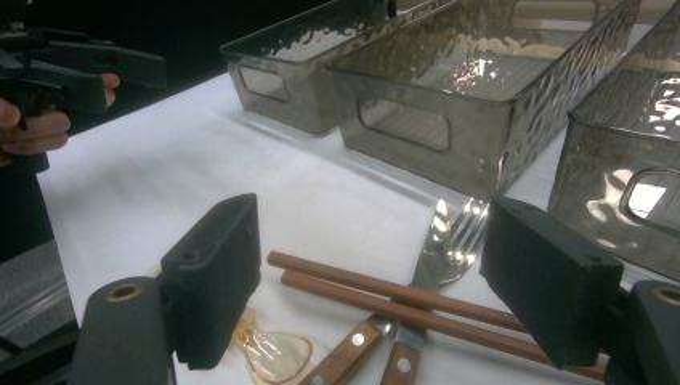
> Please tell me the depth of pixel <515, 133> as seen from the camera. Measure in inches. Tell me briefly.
Seen from the camera, pixel <515, 133> lies at a depth of 8.3 in.
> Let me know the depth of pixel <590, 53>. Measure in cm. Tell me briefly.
Pixel <590, 53> appears at a camera distance of 25.9 cm.
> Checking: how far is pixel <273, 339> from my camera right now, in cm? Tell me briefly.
The distance between the lens and pixel <273, 339> is 18.9 cm.
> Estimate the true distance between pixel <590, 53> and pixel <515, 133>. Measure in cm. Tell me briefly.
The segment joining pixel <590, 53> and pixel <515, 133> has a length of 11.6 cm.
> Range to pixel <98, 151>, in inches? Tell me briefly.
Measured from the camera, pixel <98, 151> is 16.1 in away.
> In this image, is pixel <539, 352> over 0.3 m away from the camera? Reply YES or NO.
NO.
